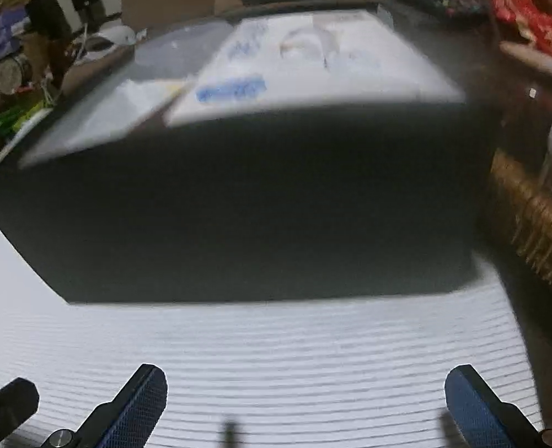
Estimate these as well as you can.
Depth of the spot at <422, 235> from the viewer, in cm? 17
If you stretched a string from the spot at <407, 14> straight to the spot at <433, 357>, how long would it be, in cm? 38
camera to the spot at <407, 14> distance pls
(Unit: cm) 34
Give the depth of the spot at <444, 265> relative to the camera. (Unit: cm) 18
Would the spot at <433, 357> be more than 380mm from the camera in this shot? no
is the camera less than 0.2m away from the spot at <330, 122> yes
